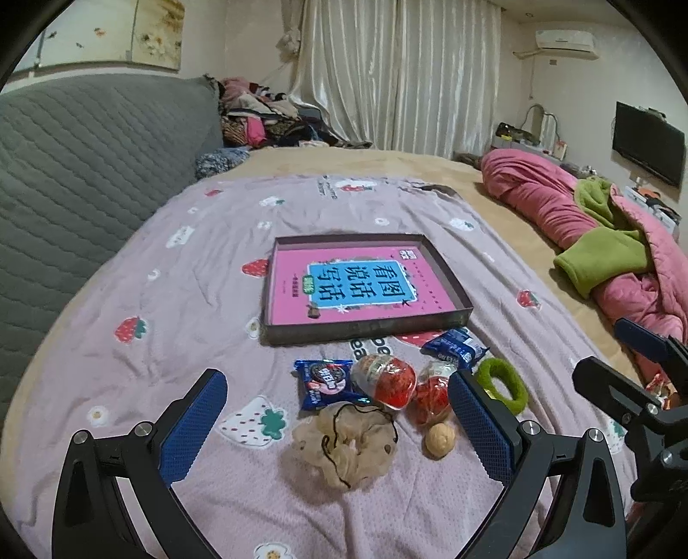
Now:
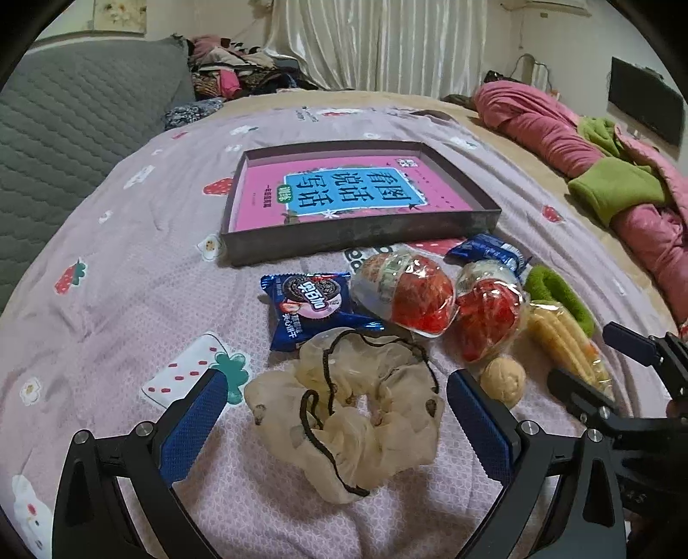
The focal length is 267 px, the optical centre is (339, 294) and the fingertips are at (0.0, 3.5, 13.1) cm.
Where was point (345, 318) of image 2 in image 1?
[347, 395]
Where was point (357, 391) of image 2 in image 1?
[350, 437]
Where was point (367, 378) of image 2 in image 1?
[356, 430]
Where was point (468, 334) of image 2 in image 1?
[421, 408]
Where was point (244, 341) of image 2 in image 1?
[283, 401]
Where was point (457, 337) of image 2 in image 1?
[414, 409]
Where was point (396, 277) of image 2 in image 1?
[378, 374]
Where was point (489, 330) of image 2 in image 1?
[432, 407]
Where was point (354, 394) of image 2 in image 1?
[348, 438]
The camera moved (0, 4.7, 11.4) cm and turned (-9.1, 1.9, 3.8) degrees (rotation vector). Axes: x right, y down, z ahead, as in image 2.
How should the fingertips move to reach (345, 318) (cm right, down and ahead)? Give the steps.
In image 1: (347, 395)
Lens distortion: too large to triangulate
Estimated depth ≈ 16.6 cm
Right of the camera = (x - centre x) · depth / focal length = (345 - 339) · 16.6 / 267 = 0.4 cm
Down from the camera = (y - centre y) · depth / focal length = (318 - 294) · 16.6 / 267 = 1.5 cm
Offset = (right, down, depth) - fingertips = (0.4, 1.5, 16.6) - (0.0, 3.5, 13.1) = (0.4, -2.0, 3.5) cm
Between the fingers? no
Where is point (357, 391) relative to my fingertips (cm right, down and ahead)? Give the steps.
In image 1: (350, 437)
Lens distortion: too large to triangulate
Estimated depth ≈ 13.0 cm
Right of the camera ≈ 0.9 cm
Down from the camera ≈ 4.9 cm
Offset = (right, down, depth) - fingertips = (0.9, 4.9, 13.0) - (0.0, 3.5, 13.1) = (0.9, 1.4, -0.1) cm
Between the fingers? maybe
